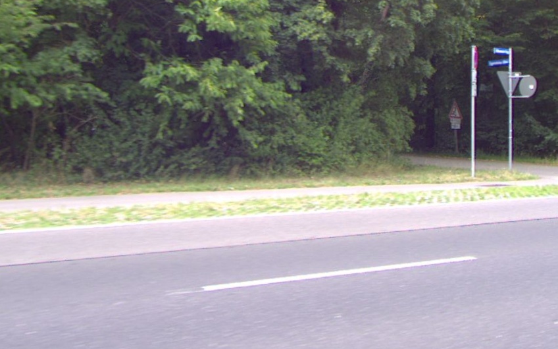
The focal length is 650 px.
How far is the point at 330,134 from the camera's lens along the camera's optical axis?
17.2 metres

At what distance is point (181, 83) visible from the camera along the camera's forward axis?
1424 cm

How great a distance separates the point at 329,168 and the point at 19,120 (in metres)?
7.62

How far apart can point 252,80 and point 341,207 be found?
546 cm

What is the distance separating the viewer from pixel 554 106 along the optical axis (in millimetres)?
26123

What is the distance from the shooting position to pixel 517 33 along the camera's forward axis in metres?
25.1

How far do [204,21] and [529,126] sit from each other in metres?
17.1

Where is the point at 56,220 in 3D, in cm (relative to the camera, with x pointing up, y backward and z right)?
(-54, -796, -276)

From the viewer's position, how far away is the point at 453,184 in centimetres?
1343

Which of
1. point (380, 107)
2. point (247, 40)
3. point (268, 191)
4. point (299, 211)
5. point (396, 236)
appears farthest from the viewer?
point (380, 107)

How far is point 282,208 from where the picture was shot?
9.39 m

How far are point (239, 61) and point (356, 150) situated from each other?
4301 millimetres

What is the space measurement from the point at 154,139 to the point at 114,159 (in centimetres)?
136

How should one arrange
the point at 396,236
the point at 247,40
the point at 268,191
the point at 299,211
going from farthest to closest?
1. the point at 247,40
2. the point at 268,191
3. the point at 299,211
4. the point at 396,236

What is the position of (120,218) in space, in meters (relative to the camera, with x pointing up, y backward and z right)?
(-0.53, -8.18, -2.01)

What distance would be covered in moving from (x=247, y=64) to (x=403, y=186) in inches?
201

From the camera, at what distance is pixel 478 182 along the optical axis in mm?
14108

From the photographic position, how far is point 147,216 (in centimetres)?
833

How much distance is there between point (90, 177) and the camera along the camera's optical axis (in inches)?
533

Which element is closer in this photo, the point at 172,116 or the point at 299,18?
the point at 172,116

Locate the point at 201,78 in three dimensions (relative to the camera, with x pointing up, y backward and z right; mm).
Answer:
(1986, -13695, -1682)

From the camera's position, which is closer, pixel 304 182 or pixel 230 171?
pixel 304 182

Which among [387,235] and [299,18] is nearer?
[387,235]
